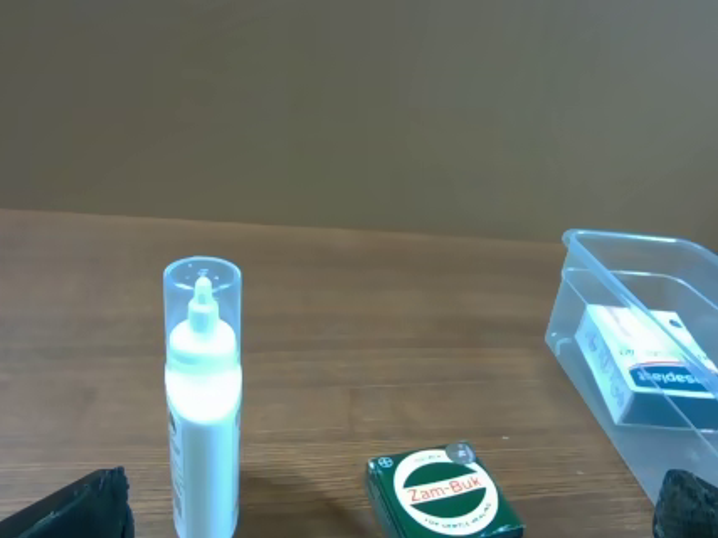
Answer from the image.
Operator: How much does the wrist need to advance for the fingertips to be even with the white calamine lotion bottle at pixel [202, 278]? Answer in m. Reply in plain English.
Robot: In the gripper's forward direction, the gap from the tips to the white calamine lotion bottle at pixel [202, 278] measures 0.119m.
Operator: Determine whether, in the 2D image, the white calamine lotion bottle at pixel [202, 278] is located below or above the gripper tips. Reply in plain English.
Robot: In the 2D image, the white calamine lotion bottle at pixel [202, 278] is above the gripper tips.
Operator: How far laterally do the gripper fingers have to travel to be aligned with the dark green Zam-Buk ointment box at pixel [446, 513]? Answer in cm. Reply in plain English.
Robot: To line the gripper up with the dark green Zam-Buk ointment box at pixel [446, 513], it needs to move 2.5cm to the right.
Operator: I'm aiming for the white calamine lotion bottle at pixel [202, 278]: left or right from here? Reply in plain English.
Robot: In this image, the white calamine lotion bottle at pixel [202, 278] sits on the gripper's left.
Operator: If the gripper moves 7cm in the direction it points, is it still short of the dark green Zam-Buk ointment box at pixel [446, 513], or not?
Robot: yep
